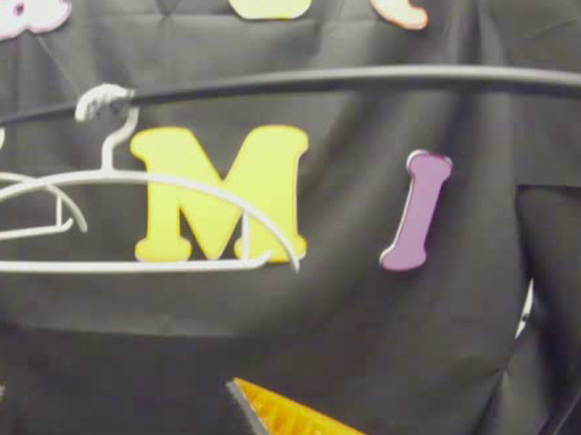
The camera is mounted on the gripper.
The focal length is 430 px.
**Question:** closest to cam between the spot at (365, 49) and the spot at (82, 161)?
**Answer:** In the depth comparison of the spot at (365, 49) and the spot at (82, 161), the closer one is the spot at (82, 161).

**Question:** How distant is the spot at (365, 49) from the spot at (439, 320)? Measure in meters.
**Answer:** The segment joining the spot at (439, 320) and the spot at (365, 49) has a length of 0.730 metres.

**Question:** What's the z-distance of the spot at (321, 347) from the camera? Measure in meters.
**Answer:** In camera coordinates, the spot at (321, 347) has a depth of 0.932 metres.

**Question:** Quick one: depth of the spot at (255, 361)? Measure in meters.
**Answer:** From where the picture was taken, the spot at (255, 361) is about 0.891 metres away.

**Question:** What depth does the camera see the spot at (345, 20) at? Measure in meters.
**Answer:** The distance from the camera to the spot at (345, 20) is 0.883 metres.

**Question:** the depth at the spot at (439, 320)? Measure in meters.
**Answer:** The distance between the lens and the spot at (439, 320) is 0.993 metres.

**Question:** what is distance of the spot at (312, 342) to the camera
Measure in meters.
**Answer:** The spot at (312, 342) sits 0.925 metres from the camera.

